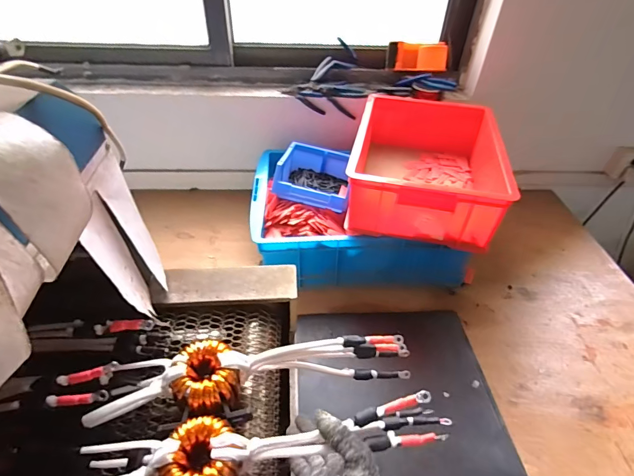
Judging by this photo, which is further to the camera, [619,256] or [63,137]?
[619,256]

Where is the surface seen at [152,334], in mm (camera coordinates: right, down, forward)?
(-235, 138, 521)

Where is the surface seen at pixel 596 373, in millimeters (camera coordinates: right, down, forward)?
(563, 273, 736)

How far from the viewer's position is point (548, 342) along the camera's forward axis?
0.786 m

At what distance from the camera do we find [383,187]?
2.257 ft

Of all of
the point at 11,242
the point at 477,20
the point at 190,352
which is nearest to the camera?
the point at 11,242

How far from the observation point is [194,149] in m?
1.107

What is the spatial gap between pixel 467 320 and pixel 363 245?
0.293m

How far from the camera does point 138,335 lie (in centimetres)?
51.2

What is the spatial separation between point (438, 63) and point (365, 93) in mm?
222

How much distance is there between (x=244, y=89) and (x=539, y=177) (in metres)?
0.960

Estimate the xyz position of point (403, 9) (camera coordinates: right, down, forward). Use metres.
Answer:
(0.255, -0.669, 1.071)

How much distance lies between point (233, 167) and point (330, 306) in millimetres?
587

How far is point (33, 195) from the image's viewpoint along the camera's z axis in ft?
0.943

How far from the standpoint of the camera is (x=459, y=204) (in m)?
0.670

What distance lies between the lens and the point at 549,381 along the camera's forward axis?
0.717 m

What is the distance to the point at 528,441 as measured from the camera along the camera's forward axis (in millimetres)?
630

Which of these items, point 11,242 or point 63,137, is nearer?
point 11,242

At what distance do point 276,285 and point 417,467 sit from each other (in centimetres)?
37.7

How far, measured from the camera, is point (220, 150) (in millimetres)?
1133

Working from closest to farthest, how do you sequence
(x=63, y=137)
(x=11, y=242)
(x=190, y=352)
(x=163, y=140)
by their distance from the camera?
(x=11, y=242)
(x=63, y=137)
(x=190, y=352)
(x=163, y=140)

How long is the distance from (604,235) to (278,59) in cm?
118.2

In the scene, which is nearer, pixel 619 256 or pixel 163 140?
pixel 163 140
